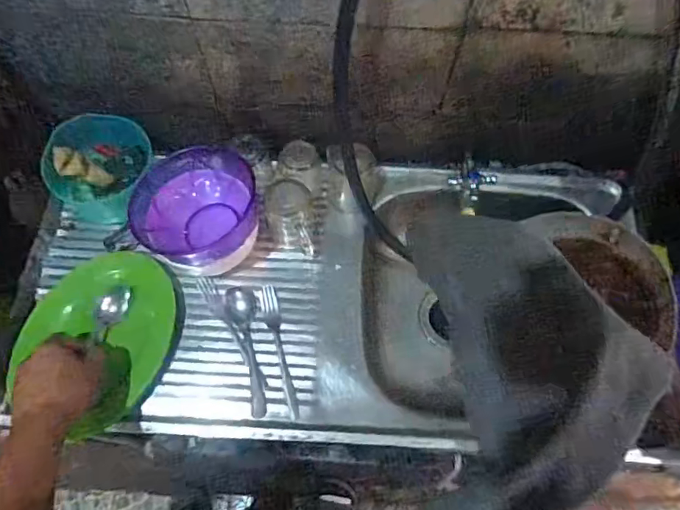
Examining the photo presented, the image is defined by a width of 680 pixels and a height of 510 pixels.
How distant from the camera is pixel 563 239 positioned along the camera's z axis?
74.6 centimetres

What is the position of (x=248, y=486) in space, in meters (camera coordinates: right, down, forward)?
(-0.238, 0.601, 1.283)

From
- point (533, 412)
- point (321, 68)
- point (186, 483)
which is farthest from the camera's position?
point (186, 483)

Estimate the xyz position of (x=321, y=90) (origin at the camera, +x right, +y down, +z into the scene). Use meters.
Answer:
(-0.023, -0.206, 0.615)

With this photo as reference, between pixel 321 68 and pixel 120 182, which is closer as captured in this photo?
pixel 321 68

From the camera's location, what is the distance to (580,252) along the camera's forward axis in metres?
0.732

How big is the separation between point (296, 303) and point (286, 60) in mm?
312

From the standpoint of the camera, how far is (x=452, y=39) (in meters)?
0.559

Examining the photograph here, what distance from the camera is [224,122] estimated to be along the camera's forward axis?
66.2 cm

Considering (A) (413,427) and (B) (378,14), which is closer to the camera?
(B) (378,14)

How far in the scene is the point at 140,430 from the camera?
0.604 metres

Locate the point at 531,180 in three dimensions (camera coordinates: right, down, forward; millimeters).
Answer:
(302, -117, 778)

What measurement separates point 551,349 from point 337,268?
0.419m

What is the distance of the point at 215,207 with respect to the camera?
675 millimetres

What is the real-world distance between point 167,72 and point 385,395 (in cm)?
48.6

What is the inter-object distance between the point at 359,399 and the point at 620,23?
52.1cm

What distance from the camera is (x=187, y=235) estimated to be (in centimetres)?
66.1

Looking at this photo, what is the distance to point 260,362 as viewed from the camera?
0.637m

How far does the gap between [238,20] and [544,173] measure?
0.502 metres

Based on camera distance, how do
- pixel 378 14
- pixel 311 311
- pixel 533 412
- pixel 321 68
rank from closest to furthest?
pixel 533 412 < pixel 378 14 < pixel 321 68 < pixel 311 311

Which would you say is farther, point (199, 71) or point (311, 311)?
point (311, 311)

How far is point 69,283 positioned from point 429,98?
0.532 m

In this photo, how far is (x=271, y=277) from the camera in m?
0.685
